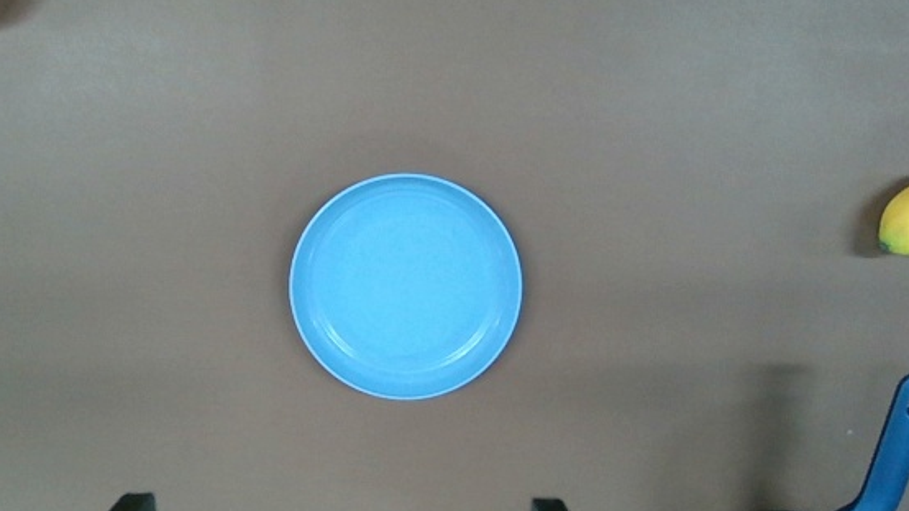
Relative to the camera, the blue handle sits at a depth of 0.51 meters.
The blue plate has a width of 0.20 meters.
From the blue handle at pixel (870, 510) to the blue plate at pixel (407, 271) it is 0.42 meters.
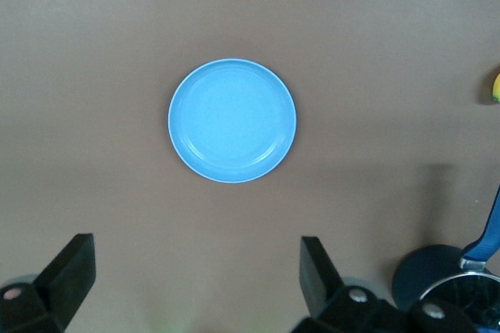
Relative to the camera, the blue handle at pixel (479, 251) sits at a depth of 0.52 meters.
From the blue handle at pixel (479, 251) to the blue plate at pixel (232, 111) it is 0.43 meters.
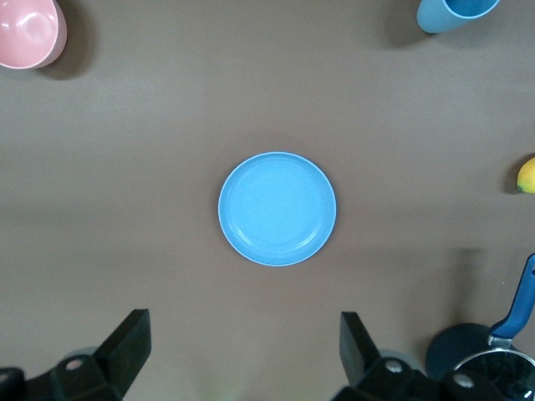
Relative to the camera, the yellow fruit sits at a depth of 0.52 meters.
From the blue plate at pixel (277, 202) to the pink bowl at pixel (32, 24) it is 0.49 meters.
